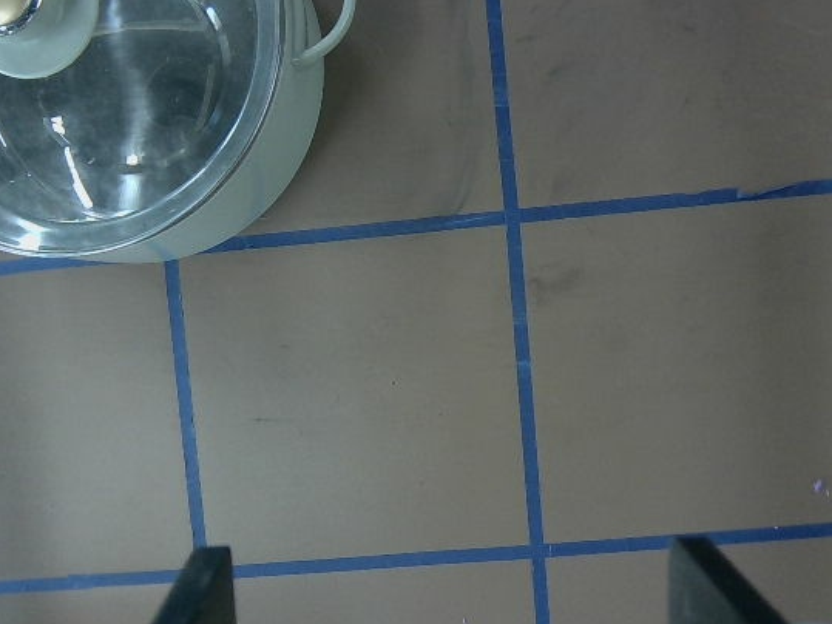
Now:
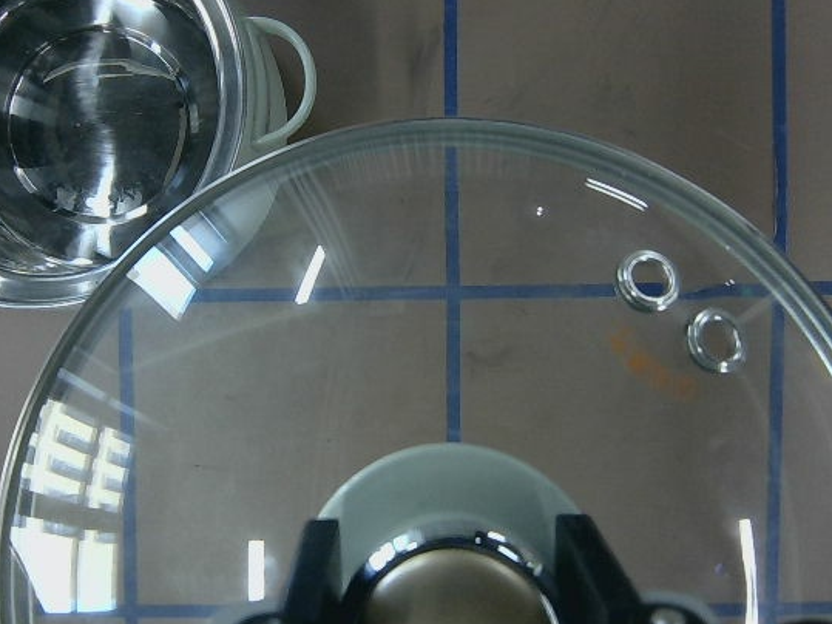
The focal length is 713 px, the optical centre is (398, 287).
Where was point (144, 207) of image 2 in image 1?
[182, 149]
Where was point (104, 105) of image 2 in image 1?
[133, 48]
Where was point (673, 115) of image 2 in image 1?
[735, 6]
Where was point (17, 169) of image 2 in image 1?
[47, 121]
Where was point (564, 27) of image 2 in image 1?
out of view
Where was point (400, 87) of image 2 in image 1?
[438, 3]
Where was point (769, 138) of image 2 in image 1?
out of view
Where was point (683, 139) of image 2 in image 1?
[746, 32]
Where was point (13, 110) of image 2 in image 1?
hidden
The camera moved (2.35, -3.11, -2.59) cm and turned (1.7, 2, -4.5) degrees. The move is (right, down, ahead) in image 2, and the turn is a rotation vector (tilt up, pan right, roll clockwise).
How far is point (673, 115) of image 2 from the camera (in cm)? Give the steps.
In image 1: (735, 6)
Lens distortion: small
Without the rotation = (735, 6) rotated by (-1.7, -2, 4.5) degrees = (721, 60)
Shift in y = 60 - 115 = -55 px
Pixels from centre = 60 - 287 = -227 px
Depth = (focal length * move down - pixels from centre * move ahead) / shift = (713 * (-3.11) - (-227) * (-2.59)) / (-55) = (-2217.43 - 587.93) / (-55) = -2805.36 / (-55) = 51.0 cm
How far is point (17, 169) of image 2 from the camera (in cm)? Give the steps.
In image 1: (47, 121)
Lens distortion: small
Without the rotation = (47, 121) rotated by (-1.7, -2, 4.5) degrees = (32, 112)
Shift in y = 112 - 169 = -57 px
Pixels from centre = 112 - 287 = -175 px
Depth = (focal length * move down - pixels from centre * move ahead) / shift = (713 * (-3.11) - (-175) * (-2.59)) / (-57) = (-2217.43 - 453.25) / (-57) = -2670.68 / (-57) = 46.9 cm
